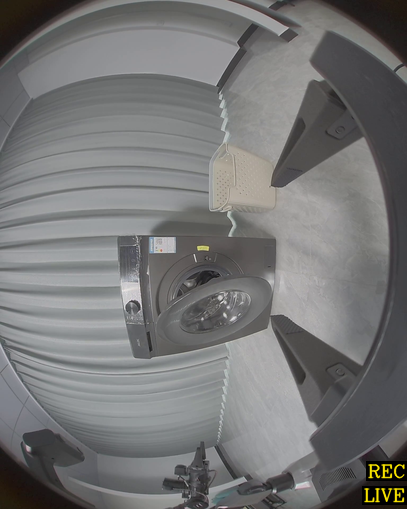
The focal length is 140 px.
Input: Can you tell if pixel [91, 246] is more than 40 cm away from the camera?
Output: Yes
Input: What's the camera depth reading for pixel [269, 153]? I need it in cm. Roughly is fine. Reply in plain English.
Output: From where the picture was taken, pixel [269, 153] is about 75 cm away.
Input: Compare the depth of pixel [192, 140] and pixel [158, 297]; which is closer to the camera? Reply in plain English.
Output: When pixel [192, 140] and pixel [158, 297] are compared by distance to the camera, the closer is pixel [158, 297].
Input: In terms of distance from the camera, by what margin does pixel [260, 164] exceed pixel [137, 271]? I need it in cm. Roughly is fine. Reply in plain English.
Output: The distance from the camera to pixel [260, 164] exceeds that to pixel [137, 271] by 18 cm.
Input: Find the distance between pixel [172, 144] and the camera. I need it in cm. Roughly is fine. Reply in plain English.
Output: The estimated depth of pixel [172, 144] from the camera is 105 cm.
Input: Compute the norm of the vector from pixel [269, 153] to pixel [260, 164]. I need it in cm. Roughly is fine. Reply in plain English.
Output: Measured in 3D, the distance from pixel [269, 153] to pixel [260, 164] is 19 cm.
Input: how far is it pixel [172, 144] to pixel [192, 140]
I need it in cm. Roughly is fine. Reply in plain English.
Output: Measured in 3D, the distance from pixel [172, 144] to pixel [192, 140] is 21 cm.
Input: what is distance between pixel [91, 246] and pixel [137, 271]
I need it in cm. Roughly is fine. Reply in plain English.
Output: Pixel [91, 246] and pixel [137, 271] sit about 68 cm from each other.
